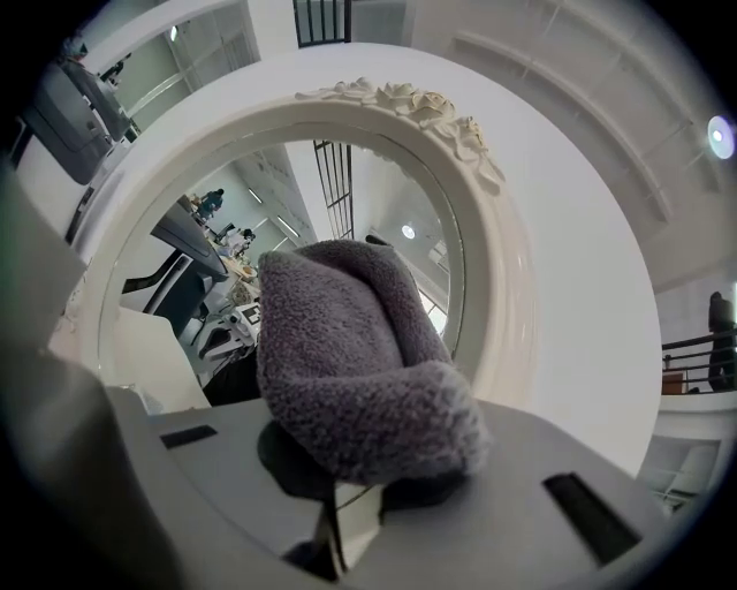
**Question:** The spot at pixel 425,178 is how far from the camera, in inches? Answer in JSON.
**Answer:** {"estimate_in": 6.4}

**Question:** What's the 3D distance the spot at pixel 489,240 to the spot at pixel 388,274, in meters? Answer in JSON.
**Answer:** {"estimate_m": 0.078}

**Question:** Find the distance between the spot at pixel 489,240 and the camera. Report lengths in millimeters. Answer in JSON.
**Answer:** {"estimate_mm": 104}

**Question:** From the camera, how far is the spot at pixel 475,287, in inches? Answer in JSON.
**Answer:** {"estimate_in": 4.3}

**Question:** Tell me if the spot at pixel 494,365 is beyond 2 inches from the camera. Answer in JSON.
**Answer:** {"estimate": true}

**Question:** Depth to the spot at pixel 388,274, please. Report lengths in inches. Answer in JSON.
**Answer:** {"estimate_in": 3.6}

